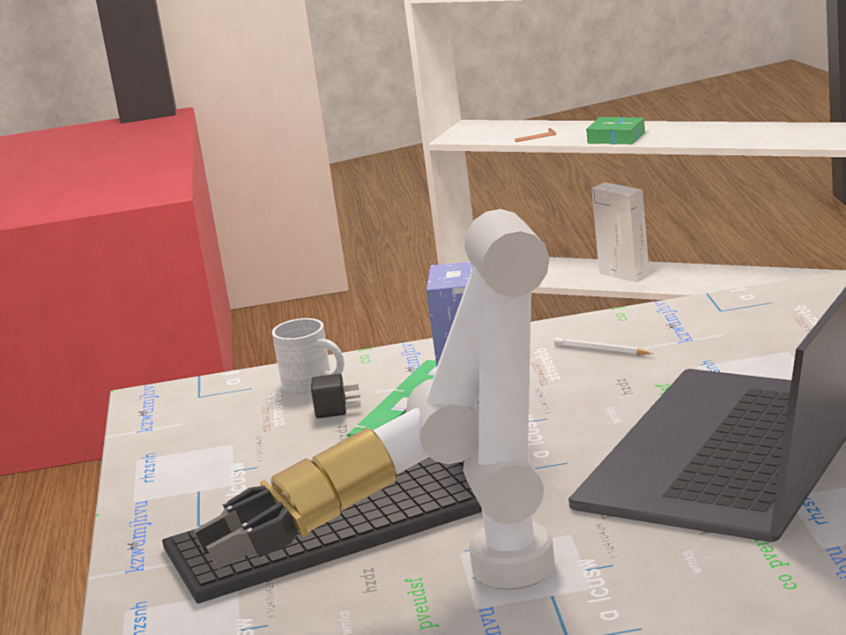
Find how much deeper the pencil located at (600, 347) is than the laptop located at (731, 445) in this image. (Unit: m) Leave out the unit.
0.30

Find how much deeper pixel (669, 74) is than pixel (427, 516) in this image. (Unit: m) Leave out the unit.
3.71

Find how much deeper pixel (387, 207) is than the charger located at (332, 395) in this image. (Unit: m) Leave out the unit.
2.68

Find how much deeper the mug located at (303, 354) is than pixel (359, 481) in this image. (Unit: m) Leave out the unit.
0.50

